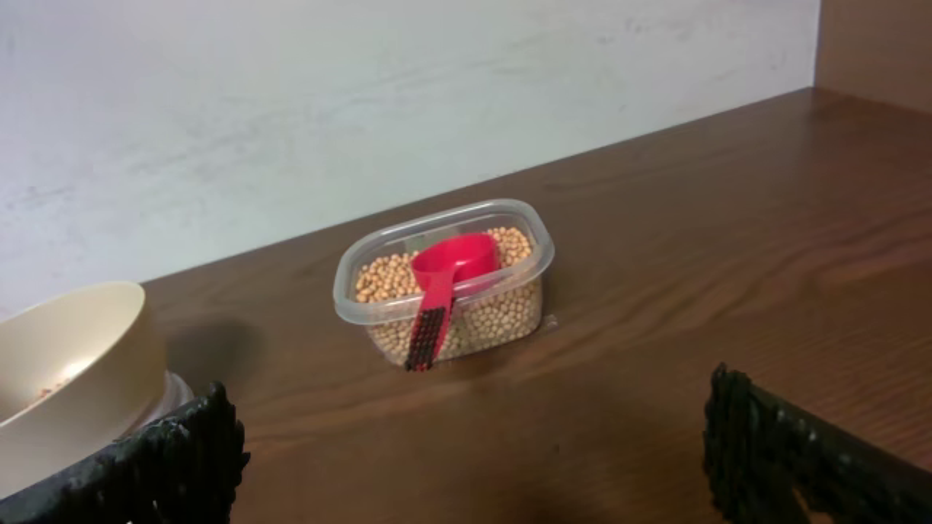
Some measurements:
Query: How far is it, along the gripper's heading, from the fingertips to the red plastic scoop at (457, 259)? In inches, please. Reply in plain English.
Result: For the fingertips to be even with the red plastic scoop at (457, 259), the arm must advance 9.9 inches.
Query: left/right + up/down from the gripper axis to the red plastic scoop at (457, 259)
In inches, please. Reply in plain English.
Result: The alignment correction needed for the red plastic scoop at (457, 259) in the tool frame is 0.2 inches to the left and 3.0 inches down.
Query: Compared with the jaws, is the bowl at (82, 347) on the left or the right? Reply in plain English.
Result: Relative to the gripper, the bowl at (82, 347) is on the left.
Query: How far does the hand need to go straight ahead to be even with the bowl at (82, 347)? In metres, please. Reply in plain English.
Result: The gripper's remaining advance to be level with the bowl at (82, 347) is 0.237 metres.
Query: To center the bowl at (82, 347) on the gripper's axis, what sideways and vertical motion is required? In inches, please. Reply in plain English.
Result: The in-plane displacement from the gripper axis to the bowl at (82, 347) amounts to 12.0 inches to the left and 5.8 inches down.
